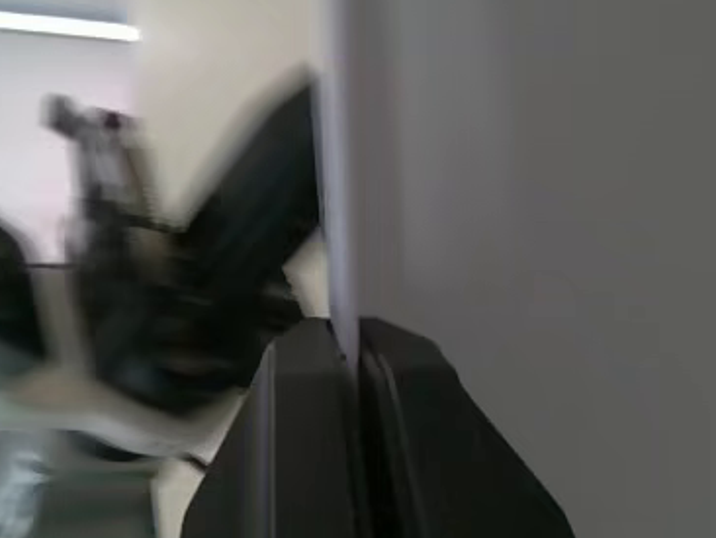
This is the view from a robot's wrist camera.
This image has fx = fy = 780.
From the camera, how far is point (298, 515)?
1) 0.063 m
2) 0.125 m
1)
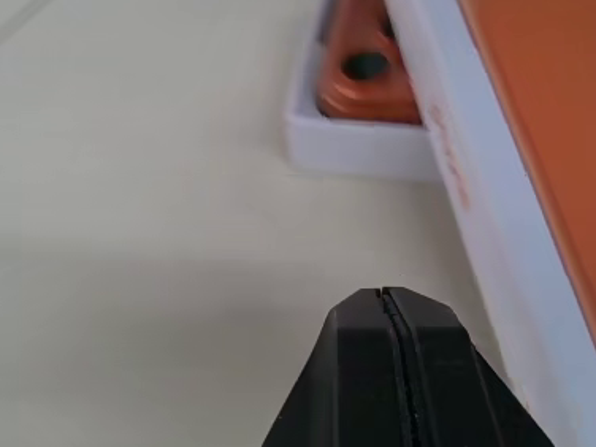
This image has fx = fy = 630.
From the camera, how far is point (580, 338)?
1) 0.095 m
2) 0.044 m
1)
